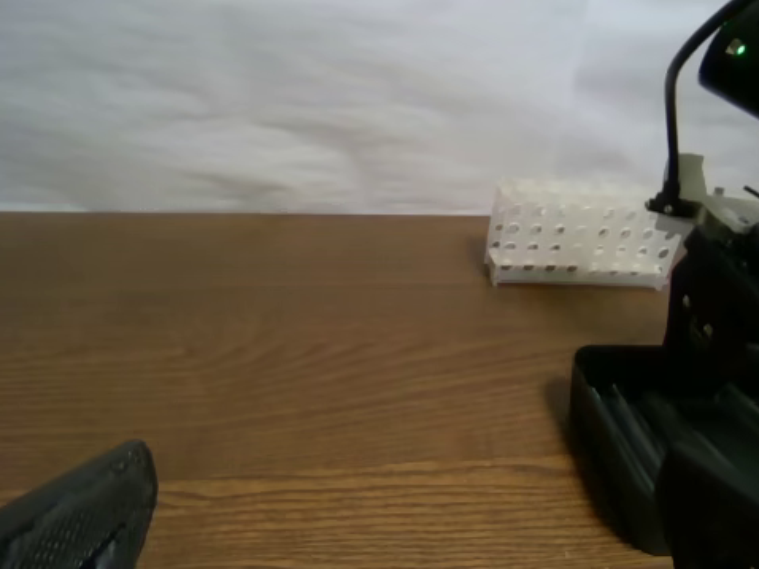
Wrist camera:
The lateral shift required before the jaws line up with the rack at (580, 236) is sixteen centimetres to the right.
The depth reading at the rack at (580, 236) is forty-nine centimetres.
